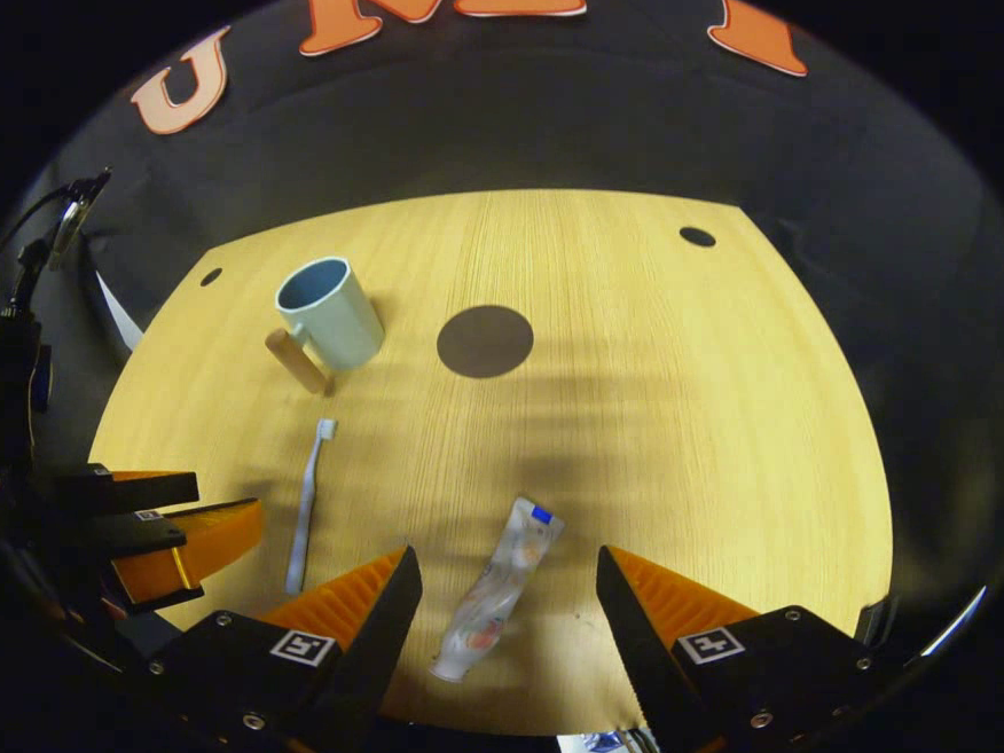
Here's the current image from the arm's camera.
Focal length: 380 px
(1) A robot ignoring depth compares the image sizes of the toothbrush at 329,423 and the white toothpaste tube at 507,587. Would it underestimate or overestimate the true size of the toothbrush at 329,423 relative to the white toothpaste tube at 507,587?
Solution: underestimate
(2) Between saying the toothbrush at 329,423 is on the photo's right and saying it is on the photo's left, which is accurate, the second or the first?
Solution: the second
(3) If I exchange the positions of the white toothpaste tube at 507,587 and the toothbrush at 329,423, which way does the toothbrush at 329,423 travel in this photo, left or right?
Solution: right
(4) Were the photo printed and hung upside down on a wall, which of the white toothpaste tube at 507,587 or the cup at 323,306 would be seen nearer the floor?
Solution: the cup
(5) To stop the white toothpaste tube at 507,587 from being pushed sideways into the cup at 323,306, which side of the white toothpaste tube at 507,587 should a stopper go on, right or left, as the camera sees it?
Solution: left
